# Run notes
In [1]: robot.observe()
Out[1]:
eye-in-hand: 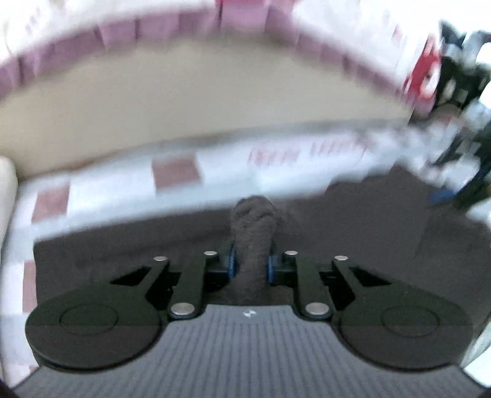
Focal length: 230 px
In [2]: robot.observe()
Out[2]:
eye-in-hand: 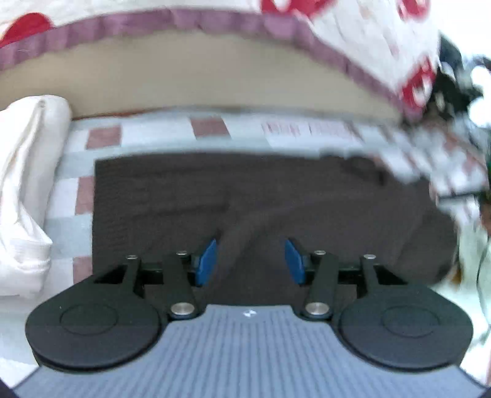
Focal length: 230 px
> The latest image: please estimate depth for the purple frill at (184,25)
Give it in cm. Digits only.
32.0
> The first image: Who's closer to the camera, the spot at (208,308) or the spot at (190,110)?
spot at (208,308)
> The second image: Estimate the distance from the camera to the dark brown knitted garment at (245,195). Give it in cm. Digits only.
33.9
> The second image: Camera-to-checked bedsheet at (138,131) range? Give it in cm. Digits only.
38.7
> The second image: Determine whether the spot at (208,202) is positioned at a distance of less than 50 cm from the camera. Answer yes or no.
Yes.
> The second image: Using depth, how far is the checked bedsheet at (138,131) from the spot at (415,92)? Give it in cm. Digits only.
90.3
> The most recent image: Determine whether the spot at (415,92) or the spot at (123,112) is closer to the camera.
spot at (123,112)
